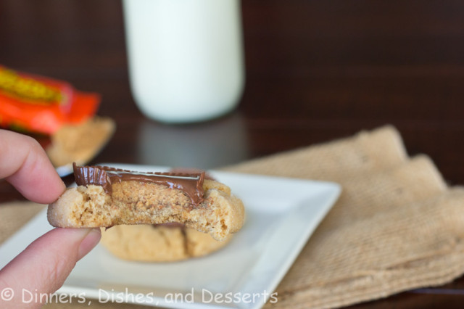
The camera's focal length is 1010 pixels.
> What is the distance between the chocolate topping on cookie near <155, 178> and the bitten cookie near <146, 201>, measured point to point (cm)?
1.1 centimeters
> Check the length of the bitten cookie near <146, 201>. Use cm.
6.6 centimeters
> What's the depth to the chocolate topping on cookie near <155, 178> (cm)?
34.4 centimeters
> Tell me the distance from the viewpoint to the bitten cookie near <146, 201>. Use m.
0.350 meters
